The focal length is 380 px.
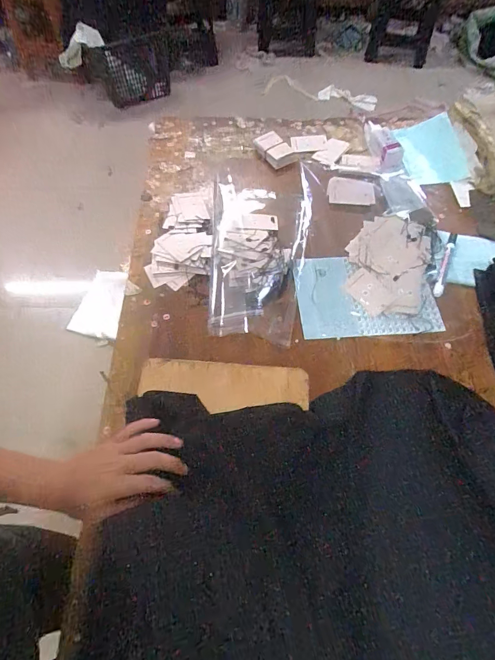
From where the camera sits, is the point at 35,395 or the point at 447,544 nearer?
the point at 447,544

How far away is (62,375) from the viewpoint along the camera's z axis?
1452 mm

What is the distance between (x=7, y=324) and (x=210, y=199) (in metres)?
1.14

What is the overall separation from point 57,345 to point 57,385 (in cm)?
15.4

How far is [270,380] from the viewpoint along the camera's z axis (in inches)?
22.15

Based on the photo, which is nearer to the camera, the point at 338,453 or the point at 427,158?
the point at 338,453

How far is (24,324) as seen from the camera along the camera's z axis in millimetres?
1451

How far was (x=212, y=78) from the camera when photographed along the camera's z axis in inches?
78.28

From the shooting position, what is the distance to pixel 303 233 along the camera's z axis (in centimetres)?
69.1

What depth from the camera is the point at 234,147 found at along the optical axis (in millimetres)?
809

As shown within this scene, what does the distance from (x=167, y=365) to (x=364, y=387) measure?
0.29 m

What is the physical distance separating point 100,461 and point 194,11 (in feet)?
8.05

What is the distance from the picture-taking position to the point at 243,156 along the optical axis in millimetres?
792

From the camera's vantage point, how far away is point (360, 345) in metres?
0.62

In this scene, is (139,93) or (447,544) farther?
(139,93)

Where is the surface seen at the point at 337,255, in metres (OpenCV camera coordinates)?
(0.163, -0.136, 0.684)

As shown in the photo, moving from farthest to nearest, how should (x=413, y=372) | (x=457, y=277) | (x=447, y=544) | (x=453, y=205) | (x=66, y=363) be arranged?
(x=66, y=363) → (x=453, y=205) → (x=457, y=277) → (x=413, y=372) → (x=447, y=544)

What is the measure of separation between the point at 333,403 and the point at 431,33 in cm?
239.2

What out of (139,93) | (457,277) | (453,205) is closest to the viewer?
(457,277)

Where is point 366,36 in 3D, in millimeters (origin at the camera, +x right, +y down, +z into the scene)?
(664, -1632, 1997)

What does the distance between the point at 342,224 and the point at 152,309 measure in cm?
38.4

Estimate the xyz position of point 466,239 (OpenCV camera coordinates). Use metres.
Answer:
(0.403, -0.169, 0.694)

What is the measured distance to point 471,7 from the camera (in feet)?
6.29
